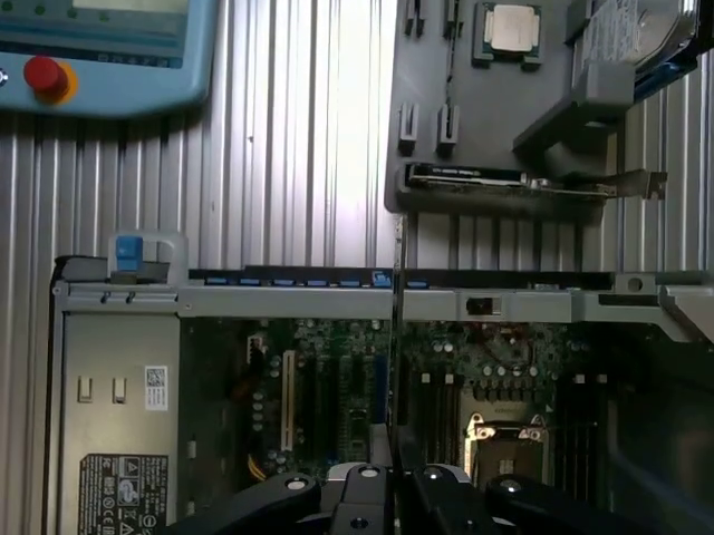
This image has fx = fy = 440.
The camera is separated from the spot at pixel column 456, row 117 by 39.3cm.
The camera is separated from the spot at pixel column 503, row 230 by 42.3cm.
The camera is separated from the spot at pixel column 441, row 259 by 42.2cm.
The camera is separated from the spot at pixel column 58, row 94 by 37.1cm.
The camera is separated from the spot at pixel column 270, row 104 by 42.1cm.
The camera is separated from the spot at pixel column 258, row 458 by 38.2cm.
